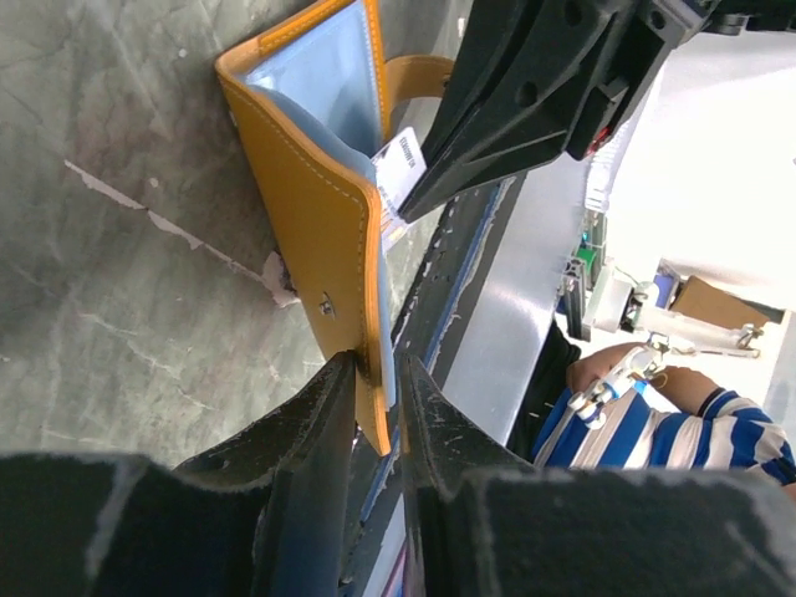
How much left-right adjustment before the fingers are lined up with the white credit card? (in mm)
5mm to the right
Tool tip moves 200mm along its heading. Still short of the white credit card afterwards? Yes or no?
no
